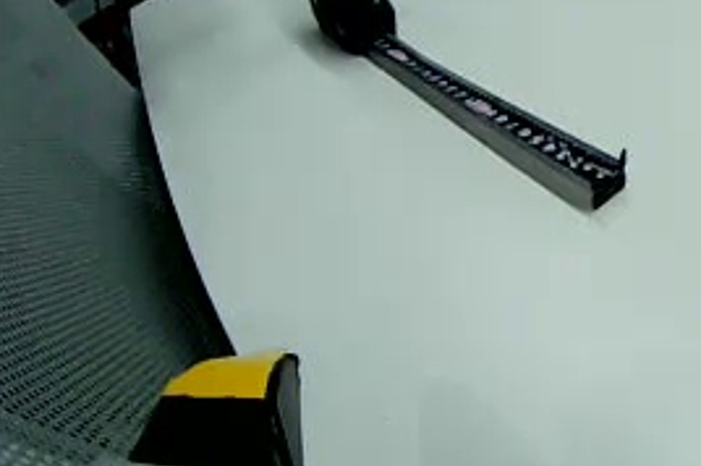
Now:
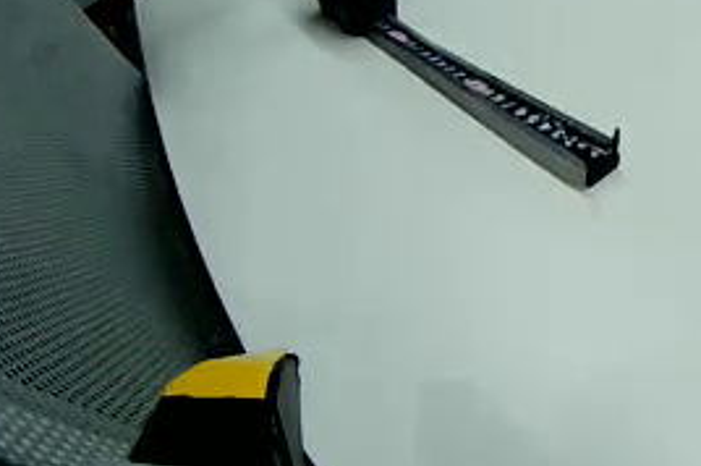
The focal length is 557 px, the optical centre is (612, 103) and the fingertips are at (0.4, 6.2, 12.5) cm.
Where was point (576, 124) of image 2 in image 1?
[582, 145]
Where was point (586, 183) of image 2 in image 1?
[591, 204]
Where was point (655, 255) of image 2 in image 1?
[661, 273]
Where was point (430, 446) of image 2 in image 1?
[430, 457]
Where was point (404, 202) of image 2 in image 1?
[406, 224]
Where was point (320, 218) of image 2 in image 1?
[320, 239]
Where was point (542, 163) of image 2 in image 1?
[546, 183]
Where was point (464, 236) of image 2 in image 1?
[467, 258]
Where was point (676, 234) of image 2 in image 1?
[682, 251]
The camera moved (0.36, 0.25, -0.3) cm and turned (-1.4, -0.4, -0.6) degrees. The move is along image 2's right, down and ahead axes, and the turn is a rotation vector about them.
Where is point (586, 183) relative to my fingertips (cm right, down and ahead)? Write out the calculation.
Same point in image 1: (591, 204)
Lens distortion: small
With the camera's turn undone = (591, 204) rotated by (1.4, 0.4, 0.6) degrees = (594, 190)
Disparity in x = 594 - 586 = 8 px, too small to triangulate
Depth by eye ≈ 27.4 cm
Right of the camera = (x - centre x) * depth / focal length = (586 - 612) * 27.4 / 557 = -1.3 cm
Down from the camera = (y - centre y) * depth / focal length = (183 - 103) * 27.4 / 557 = 3.9 cm
From the fingertips = (right, down, depth) - fingertips = (-1.3, 3.9, 27.4) - (0.4, 6.2, 12.5) = (-1.7, -2.3, 14.9) cm
Between the fingers? no
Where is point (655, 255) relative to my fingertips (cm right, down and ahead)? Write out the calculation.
Same point in image 1: (661, 273)
Lens distortion: small
With the camera's turn undone = (661, 273) rotated by (1.4, 0.4, 0.6) degrees = (663, 259)
Disparity in x = 663 - 655 = 8 px, too small to triangulate
Depth by eye ≈ 24.6 cm
Right of the camera ≈ 1.9 cm
Down from the camera ≈ 6.9 cm
From the fingertips = (right, down, depth) - fingertips = (1.9, 6.9, 24.6) - (0.4, 6.2, 12.5) = (1.5, 0.7, 12.1) cm
Between the fingers? no
